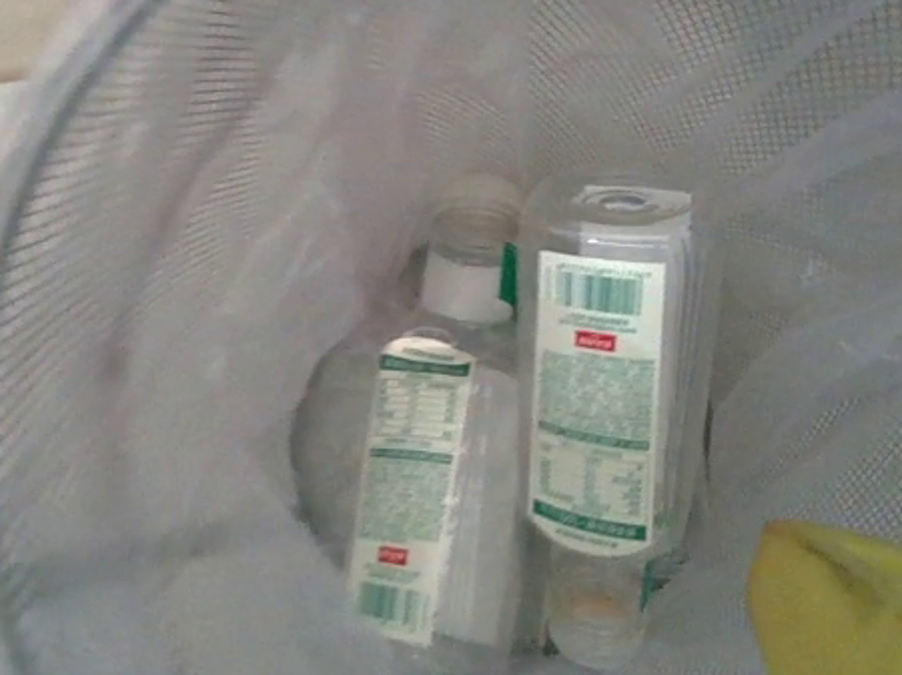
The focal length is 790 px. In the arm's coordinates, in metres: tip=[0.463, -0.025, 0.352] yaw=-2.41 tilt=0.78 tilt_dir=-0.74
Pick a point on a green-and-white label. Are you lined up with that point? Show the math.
Green-and-white label: at (423, 383)
Where the gripper would land if it went straight down: (410, 533)
Error right in the picture ≈ 0.005 m
Error up in the picture ≈ 0.058 m
Picture right, in the arm's axes = (cos(yaw), sin(yaw)) = (cos(-2.41), sin(-2.41)) = (-0.744, -0.668)
Picture up, in the arm's axes = (-sin(yaw), cos(yaw)) = (0.668, -0.744)
Move = error right × picture right + error up × picture up = 0.005 × (-0.744, -0.668) + 0.058 × (0.668, -0.744) = (0.035, -0.046) m
Target = tip + move = (0.463, -0.025) + (0.035, -0.046) = (0.498, -0.071) m
Length of the move = √(0.035² + (-0.046)²) = 0.058 m
Lined up (within 0.02 m)? 0.058 ≥ 0.02, so no
